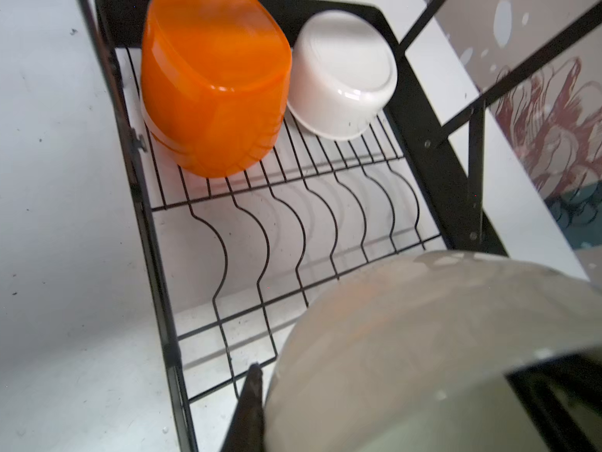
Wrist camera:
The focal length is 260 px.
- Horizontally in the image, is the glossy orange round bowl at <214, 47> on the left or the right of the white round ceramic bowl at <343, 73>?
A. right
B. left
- B
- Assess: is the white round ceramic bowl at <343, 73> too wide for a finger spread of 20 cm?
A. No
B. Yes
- A
